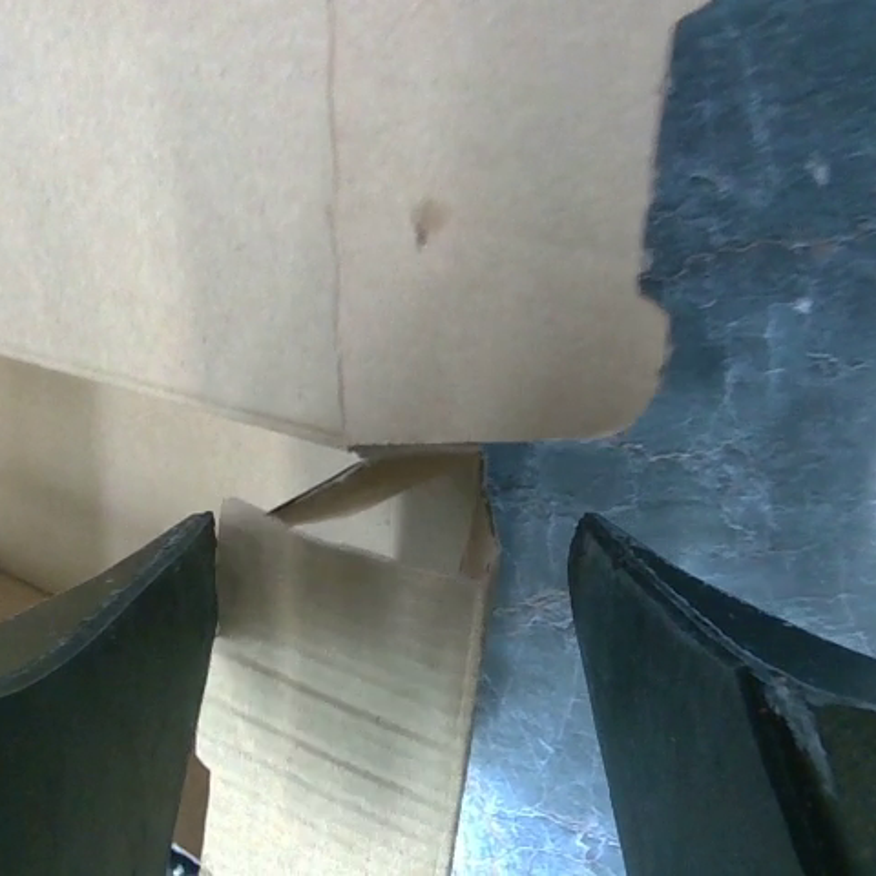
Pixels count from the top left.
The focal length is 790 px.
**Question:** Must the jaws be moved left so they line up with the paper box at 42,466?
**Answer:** yes

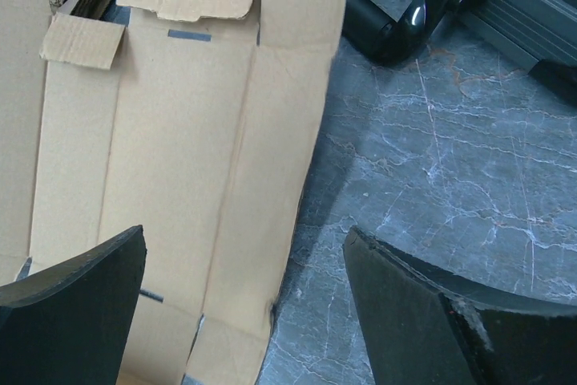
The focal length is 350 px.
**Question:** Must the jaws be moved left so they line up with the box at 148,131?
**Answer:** yes

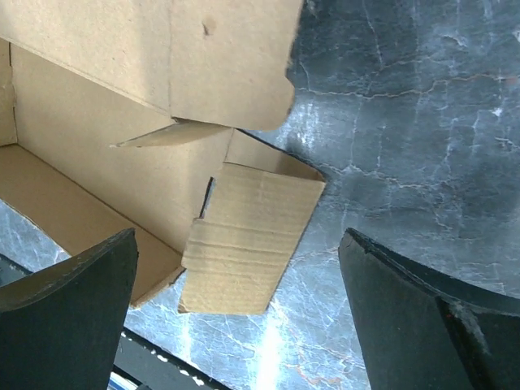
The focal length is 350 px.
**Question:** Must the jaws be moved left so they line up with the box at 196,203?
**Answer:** yes

